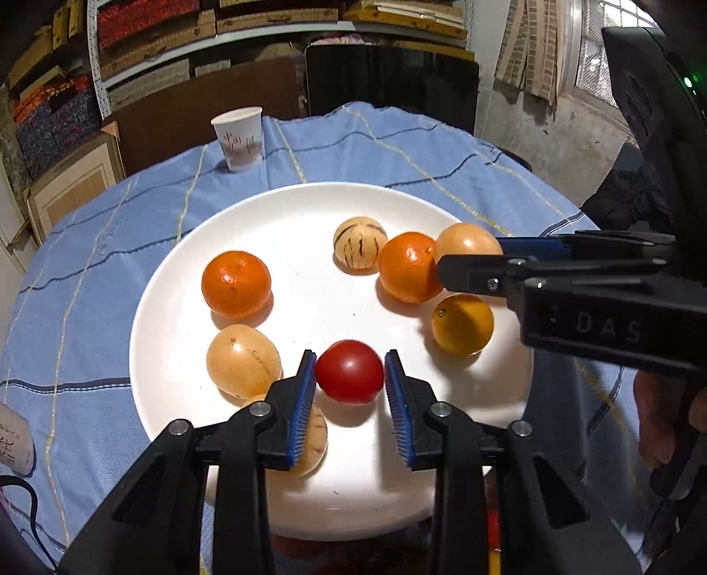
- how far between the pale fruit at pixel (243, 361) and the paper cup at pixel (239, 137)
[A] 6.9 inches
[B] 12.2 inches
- [B]
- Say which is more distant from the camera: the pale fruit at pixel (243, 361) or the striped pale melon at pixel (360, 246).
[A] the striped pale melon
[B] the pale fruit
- [A]
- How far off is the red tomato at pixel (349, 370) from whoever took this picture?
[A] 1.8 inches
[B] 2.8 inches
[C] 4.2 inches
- [C]
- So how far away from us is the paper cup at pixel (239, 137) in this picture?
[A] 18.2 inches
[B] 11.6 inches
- [B]
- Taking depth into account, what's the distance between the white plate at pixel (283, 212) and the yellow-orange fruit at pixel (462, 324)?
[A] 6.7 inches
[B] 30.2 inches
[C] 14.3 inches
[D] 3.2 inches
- [A]
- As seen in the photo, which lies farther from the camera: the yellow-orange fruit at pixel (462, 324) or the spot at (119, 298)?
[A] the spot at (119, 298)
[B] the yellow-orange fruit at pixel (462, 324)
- [A]
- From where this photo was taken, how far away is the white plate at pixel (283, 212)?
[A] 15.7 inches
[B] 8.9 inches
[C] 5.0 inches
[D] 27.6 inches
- [B]
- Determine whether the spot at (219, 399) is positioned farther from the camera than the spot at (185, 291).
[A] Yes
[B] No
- [B]
